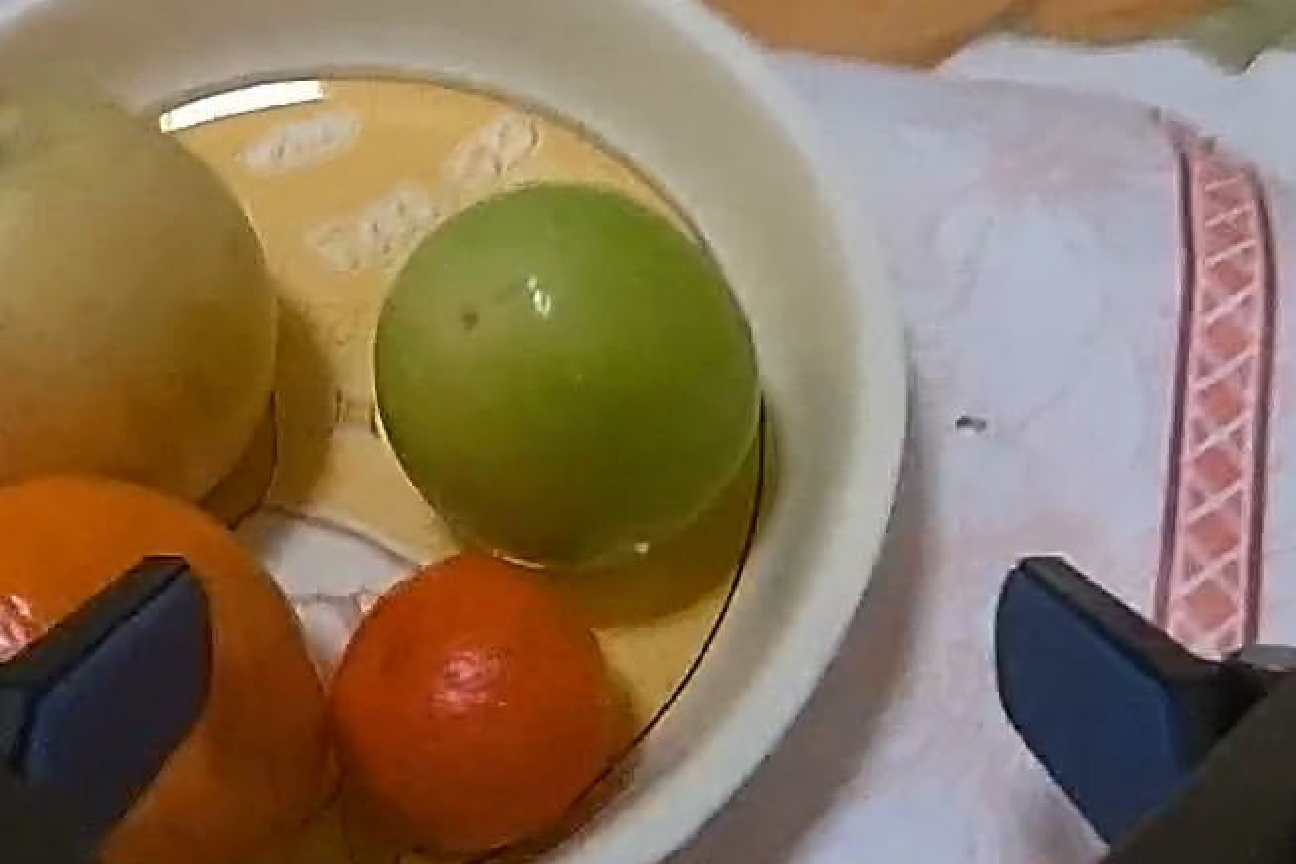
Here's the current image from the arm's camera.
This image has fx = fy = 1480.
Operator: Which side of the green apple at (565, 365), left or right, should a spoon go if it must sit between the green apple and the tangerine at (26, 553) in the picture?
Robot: left
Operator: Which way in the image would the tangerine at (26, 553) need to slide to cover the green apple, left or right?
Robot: right
